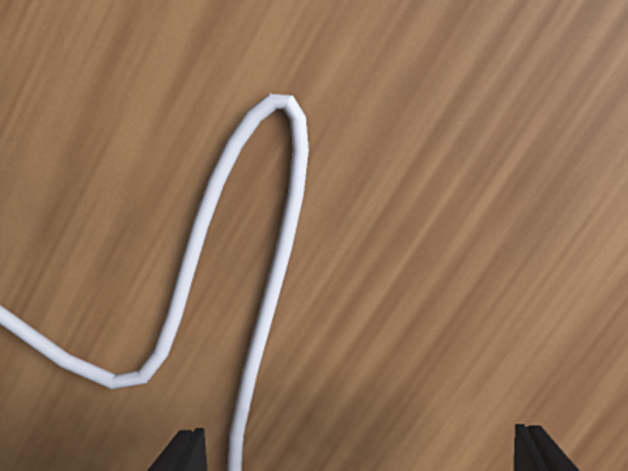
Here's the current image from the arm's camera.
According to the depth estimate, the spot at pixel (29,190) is 169 mm from the camera.
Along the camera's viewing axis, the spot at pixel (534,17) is 148 mm out.
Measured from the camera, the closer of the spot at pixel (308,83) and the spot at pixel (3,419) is the spot at pixel (308,83).
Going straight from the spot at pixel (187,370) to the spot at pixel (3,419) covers 56 mm.
